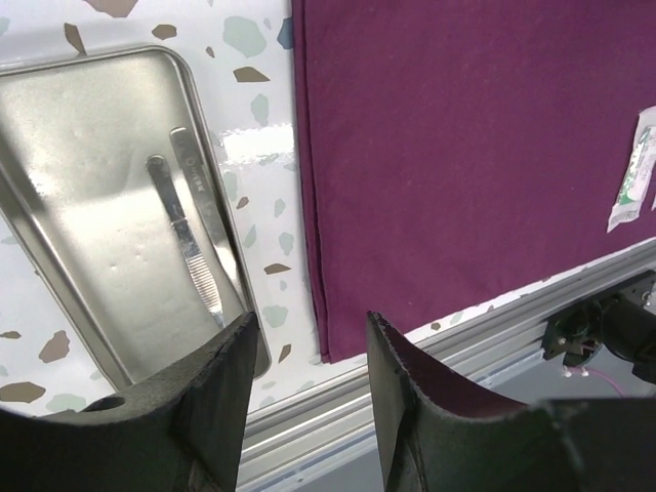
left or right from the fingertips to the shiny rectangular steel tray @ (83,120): left
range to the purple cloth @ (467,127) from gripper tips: 19.8 cm
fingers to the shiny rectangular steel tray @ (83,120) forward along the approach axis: 8.4 cm
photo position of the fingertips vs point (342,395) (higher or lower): higher
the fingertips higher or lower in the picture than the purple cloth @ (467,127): lower
